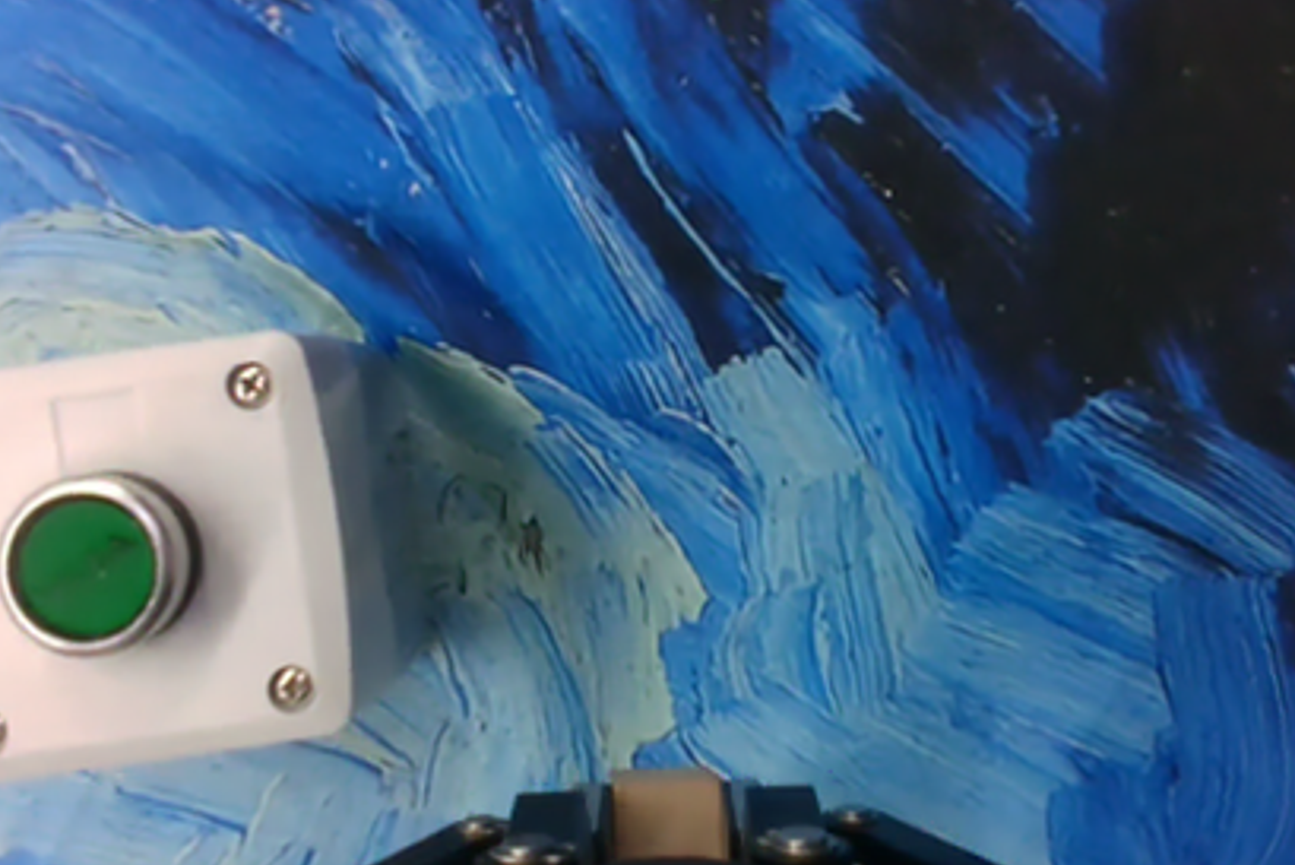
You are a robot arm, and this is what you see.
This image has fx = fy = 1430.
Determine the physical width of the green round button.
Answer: 0.022 metres
